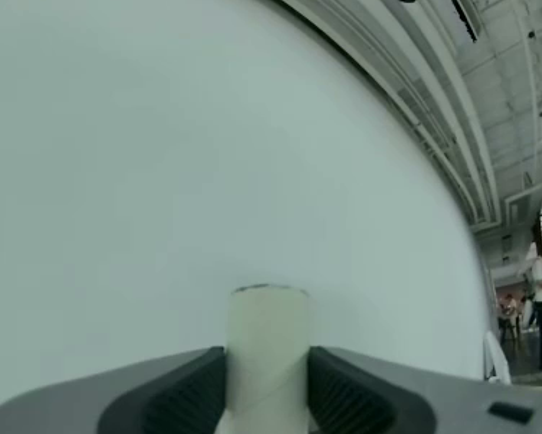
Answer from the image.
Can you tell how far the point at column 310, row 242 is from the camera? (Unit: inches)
Maybe 13.9 in.
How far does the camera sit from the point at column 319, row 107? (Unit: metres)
About 0.596 m from the camera.
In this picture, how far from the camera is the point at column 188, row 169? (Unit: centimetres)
27.3 cm, roughly.
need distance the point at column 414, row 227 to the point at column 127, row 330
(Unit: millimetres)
Estimated: 888 mm.
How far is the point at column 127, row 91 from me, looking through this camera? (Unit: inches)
10.2 in from the camera.
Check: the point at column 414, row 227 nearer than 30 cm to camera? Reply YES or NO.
NO
